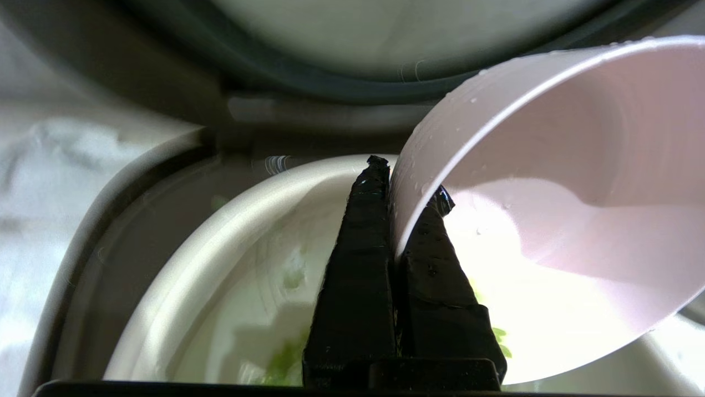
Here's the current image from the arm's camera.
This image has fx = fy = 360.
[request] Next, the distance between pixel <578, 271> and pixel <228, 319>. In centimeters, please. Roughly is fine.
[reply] approx. 20 centimeters
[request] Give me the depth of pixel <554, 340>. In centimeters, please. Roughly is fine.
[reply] approx. 16 centimeters
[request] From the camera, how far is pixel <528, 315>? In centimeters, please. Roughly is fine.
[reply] approx. 17 centimeters
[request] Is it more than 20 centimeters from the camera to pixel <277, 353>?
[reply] yes
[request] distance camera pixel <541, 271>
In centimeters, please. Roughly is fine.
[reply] approx. 18 centimeters
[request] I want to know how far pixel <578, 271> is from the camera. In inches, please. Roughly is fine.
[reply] approx. 7 inches
